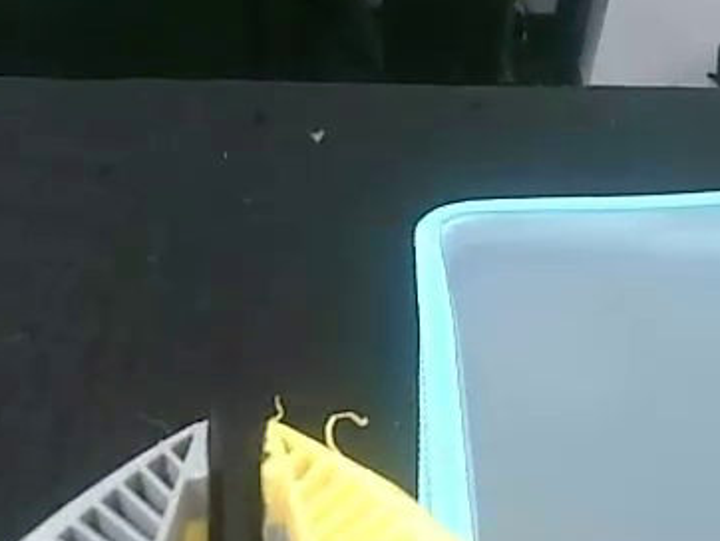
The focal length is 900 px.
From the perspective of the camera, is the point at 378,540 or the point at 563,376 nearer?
the point at 378,540

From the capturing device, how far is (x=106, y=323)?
0.313 m

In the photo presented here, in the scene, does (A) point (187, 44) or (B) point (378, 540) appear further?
(A) point (187, 44)

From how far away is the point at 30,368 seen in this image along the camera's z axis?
29.5cm

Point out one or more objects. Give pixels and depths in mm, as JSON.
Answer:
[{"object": "pouch", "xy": [655, 452], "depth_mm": 257}]

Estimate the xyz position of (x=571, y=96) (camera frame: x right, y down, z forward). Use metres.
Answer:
(0.101, -0.083, 0.444)

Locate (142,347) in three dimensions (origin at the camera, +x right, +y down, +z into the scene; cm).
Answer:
(-7.4, 2.6, 30.4)

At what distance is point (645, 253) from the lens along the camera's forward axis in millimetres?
347

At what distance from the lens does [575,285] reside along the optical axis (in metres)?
0.332

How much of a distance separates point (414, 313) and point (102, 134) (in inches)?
7.18

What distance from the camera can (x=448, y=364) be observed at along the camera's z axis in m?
0.299

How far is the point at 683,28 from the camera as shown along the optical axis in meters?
1.774

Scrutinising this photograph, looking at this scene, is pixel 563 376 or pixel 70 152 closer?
pixel 563 376

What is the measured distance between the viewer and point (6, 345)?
303mm

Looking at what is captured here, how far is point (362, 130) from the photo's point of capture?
41.5cm

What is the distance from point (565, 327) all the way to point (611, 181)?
4.00 inches

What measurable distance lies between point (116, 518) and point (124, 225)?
26.5cm

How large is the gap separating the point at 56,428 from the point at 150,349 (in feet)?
0.140
